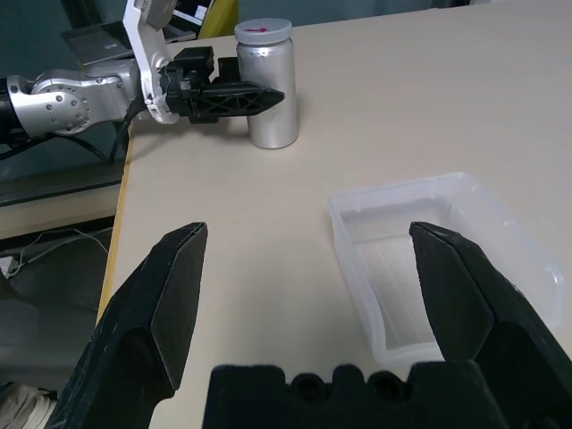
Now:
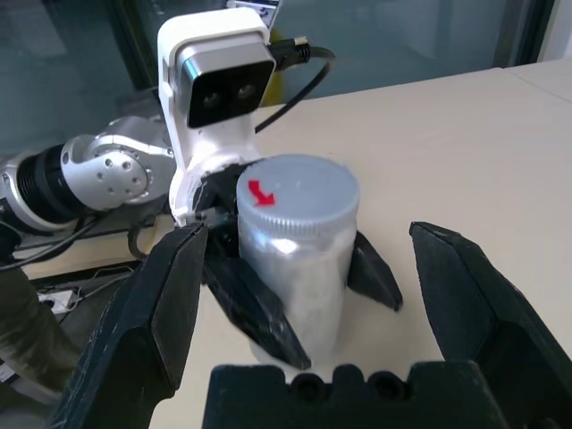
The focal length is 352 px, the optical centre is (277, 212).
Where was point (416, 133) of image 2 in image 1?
[370, 53]
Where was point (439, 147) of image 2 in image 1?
[391, 62]
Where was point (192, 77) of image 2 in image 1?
out of view
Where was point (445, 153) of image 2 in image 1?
[397, 65]
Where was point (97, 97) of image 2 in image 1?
[31, 40]
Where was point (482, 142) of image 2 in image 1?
[427, 57]
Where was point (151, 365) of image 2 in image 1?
on the gripper
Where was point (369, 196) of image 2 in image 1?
[336, 93]
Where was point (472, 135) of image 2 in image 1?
[418, 53]
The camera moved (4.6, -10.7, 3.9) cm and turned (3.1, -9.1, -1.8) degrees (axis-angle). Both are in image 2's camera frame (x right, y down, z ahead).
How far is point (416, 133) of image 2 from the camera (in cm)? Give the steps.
In image 1: (370, 53)
Lens distortion: small
Without the rotation = (370, 53) rotated by (-3.1, 9.1, 1.8) degrees = (435, 71)
Parallax in y = 71 − 133 = -62 px
Pixels from centre = 71 − 212 = -141 px
Depth = (focal length × move down − pixels from centre × move ahead) ÷ parallax = (352 × (-10.7) − (-141) × 3.9) ÷ (-62) = (-3766.4 − (-549.9)) ÷ (-62) = -3216.5 ÷ (-62) = 51.9 cm
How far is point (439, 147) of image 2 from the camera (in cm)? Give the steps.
In image 1: (391, 62)
Lens distortion: small
Without the rotation = (391, 62) rotated by (-3.1, 9.1, 1.8) degrees = (458, 79)
Parallax in y = 79 − 147 = -68 px
Pixels from centre = 79 − 212 = -133 px
Depth = (focal length × move down − pixels from centre × move ahead) ÷ parallax = (352 × (-10.7) − (-133) × 3.9) ÷ (-68) = (-3766.4 − (-518.7)) ÷ (-68) = -3247.7 ÷ (-68) = 47.8 cm
